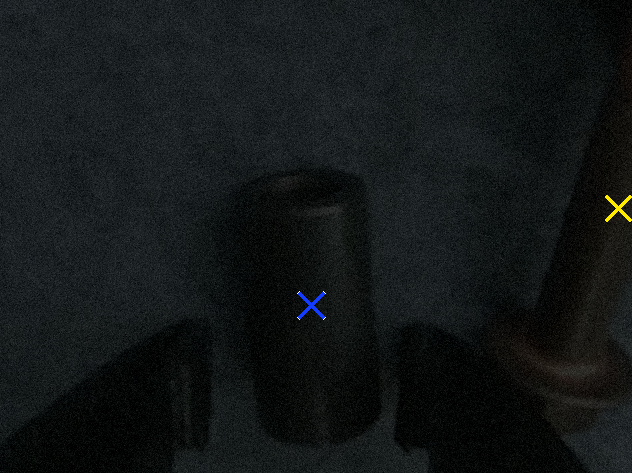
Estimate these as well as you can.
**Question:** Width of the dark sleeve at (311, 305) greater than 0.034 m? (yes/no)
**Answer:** No

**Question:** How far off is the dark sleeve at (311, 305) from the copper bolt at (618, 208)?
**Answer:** Going straight from the copper bolt at (618, 208) to the dark sleeve at (311, 305) covers 0.040 m.

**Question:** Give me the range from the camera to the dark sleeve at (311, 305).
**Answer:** Relative to the camera, the dark sleeve at (311, 305) sits at a depth of 0.105 m.

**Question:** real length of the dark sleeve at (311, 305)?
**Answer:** The span of the dark sleeve at (311, 305) along its longest direction is 0.038 m.

